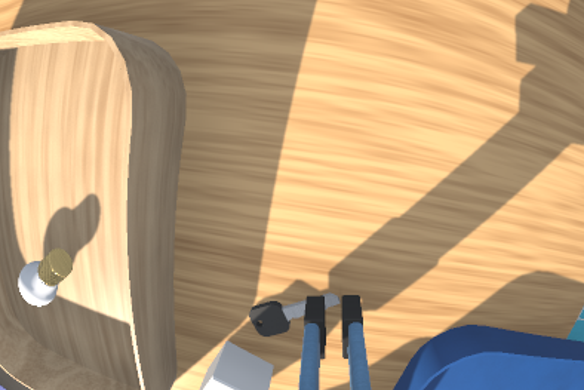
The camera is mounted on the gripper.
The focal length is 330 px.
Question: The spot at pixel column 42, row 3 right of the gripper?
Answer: no

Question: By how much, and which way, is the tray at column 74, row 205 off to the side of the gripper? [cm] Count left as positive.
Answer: 13.7

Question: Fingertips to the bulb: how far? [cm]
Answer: 15.8

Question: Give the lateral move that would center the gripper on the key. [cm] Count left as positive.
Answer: 2.5

